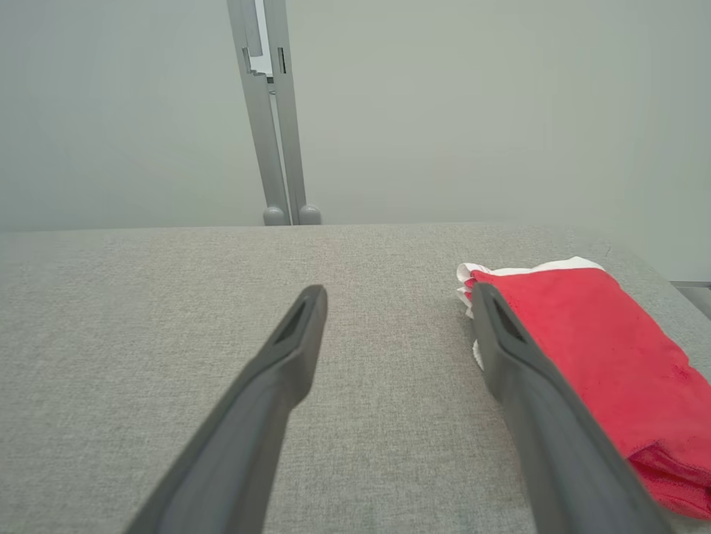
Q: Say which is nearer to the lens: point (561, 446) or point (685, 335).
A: point (561, 446)
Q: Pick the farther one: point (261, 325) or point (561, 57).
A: point (561, 57)
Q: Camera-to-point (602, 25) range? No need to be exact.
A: about 0.52 meters
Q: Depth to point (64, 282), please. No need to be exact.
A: about 0.39 meters
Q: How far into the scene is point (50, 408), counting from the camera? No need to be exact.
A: about 0.26 meters
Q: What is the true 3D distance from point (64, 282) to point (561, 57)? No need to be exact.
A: about 0.74 meters
